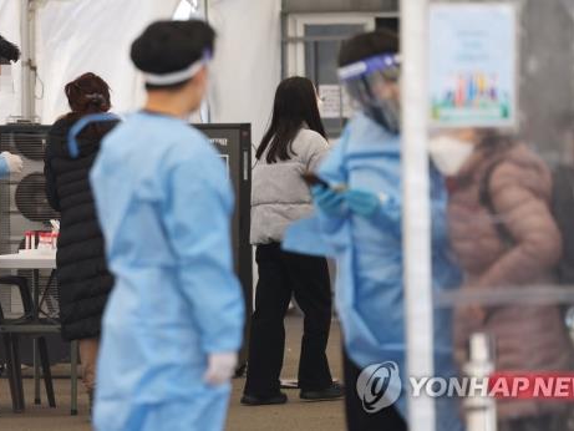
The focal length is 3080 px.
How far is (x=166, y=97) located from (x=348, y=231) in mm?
1571

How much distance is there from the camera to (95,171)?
7.59 meters

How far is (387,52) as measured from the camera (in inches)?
358

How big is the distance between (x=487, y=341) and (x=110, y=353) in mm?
1069

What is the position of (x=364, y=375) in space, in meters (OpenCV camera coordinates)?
(0.23, 0.48, 9.23)

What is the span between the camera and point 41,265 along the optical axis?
1580cm

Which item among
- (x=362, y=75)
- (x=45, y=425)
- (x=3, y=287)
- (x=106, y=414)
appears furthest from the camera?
(x=3, y=287)

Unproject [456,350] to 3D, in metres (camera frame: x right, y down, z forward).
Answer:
(0.43, 0.35, 7.91)

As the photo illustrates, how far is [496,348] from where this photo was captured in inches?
311

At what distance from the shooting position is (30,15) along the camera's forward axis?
21285mm

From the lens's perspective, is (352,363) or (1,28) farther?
(1,28)

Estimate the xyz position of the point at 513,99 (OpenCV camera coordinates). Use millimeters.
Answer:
(560, -288, 7620)

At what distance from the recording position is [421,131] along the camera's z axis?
24.9 feet

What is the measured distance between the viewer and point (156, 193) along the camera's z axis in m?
7.19

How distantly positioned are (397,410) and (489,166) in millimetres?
1668

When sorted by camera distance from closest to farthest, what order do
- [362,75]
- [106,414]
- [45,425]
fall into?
[106,414] < [362,75] < [45,425]

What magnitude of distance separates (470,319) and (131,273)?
1.02 meters

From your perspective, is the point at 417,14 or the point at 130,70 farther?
the point at 130,70

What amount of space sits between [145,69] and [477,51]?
821 millimetres

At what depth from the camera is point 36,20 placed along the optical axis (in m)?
21.4

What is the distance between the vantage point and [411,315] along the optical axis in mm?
7614

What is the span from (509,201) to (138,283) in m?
1.10
